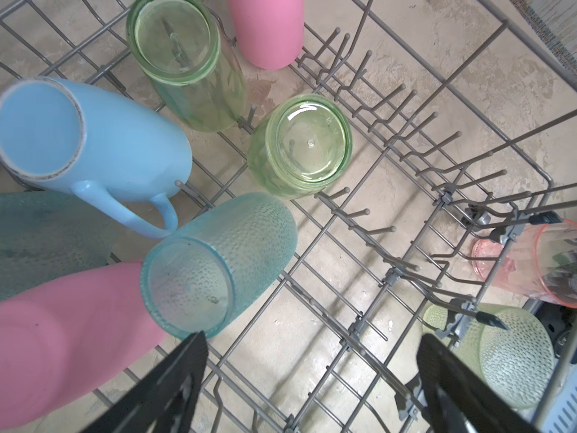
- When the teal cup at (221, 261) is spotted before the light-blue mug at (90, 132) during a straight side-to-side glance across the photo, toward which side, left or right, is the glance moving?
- left
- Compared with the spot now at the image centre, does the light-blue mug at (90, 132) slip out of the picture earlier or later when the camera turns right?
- earlier
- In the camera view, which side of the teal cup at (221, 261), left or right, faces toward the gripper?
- right
